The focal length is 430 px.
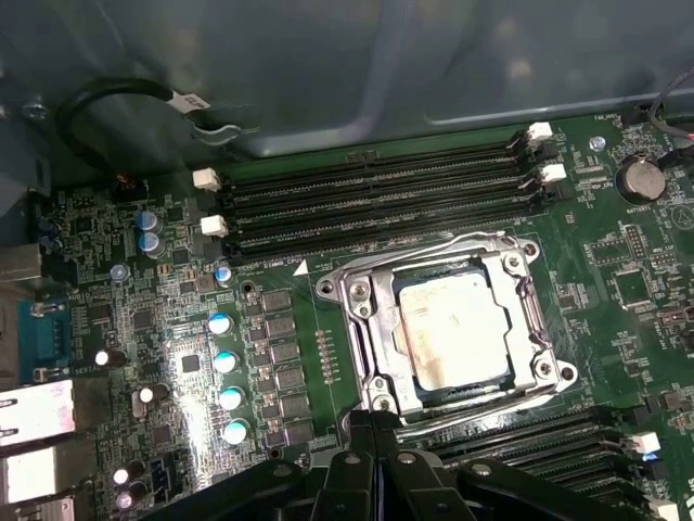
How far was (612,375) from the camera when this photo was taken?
0.186 meters

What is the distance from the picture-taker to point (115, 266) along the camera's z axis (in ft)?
0.568

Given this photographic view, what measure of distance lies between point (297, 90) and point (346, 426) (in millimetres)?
130

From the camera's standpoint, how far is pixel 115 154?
16.5 centimetres

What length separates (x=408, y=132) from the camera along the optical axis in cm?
20.0

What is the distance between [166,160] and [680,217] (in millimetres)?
241

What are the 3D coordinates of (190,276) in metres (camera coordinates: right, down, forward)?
(-0.063, 0.005, 0.177)

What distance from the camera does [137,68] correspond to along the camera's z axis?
13.1 cm

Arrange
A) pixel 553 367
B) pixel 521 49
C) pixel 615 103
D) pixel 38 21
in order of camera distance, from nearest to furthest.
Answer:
1. pixel 38 21
2. pixel 521 49
3. pixel 553 367
4. pixel 615 103

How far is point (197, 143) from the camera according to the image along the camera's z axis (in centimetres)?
17.3

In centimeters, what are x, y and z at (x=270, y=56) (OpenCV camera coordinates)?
(-2.4, -6.8, 14.0)

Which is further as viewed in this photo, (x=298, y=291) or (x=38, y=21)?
(x=298, y=291)

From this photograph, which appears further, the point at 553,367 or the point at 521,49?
the point at 553,367

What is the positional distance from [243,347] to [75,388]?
59mm

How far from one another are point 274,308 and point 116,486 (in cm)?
8.2

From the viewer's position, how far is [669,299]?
0.648ft

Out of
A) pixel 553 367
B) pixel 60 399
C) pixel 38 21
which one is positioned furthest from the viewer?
pixel 553 367

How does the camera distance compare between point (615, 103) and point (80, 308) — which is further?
point (615, 103)

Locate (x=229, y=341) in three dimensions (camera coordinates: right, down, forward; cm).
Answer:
(-4.6, 3.1, 17.3)

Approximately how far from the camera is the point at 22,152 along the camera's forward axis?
0.131m

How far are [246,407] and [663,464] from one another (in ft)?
0.527

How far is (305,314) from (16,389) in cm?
10.4

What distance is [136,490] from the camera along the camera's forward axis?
0.149m
